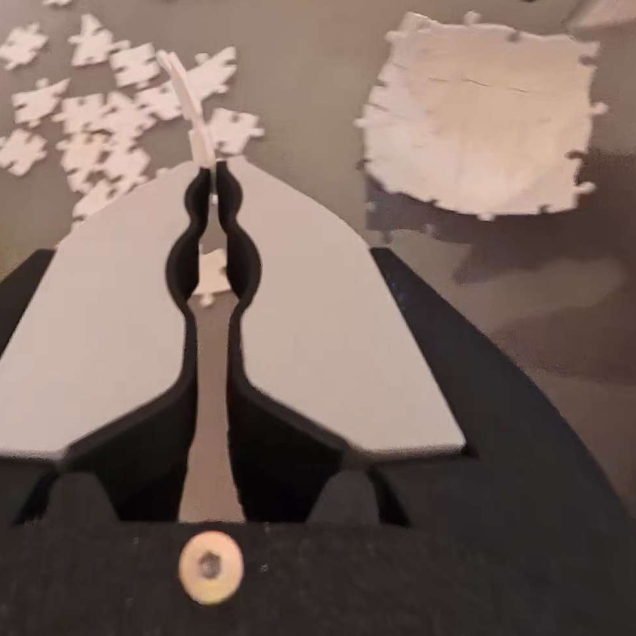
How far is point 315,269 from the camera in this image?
92 millimetres

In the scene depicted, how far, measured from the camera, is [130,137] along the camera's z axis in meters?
0.297

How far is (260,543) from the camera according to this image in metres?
0.057

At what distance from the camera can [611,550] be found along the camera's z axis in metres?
0.067

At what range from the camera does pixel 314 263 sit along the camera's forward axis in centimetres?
9.3

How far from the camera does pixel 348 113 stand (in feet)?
0.972

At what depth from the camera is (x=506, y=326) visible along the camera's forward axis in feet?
0.919

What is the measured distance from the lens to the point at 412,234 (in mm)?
287
